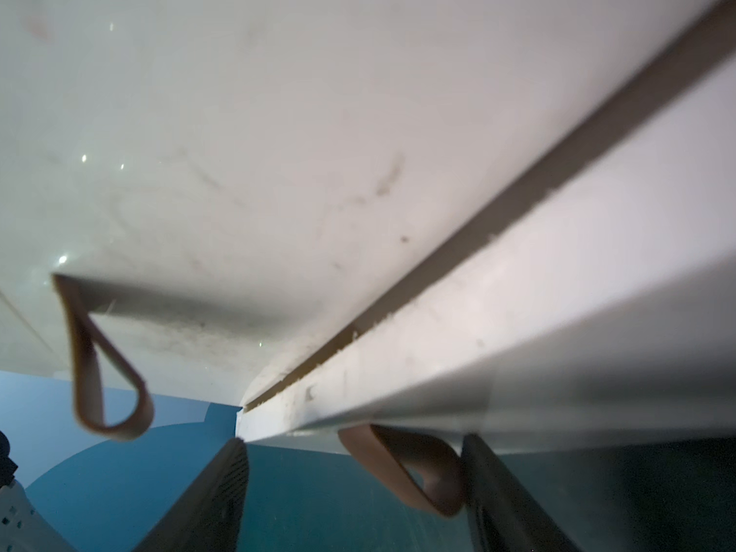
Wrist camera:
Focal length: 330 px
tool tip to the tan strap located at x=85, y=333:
2.8 inches
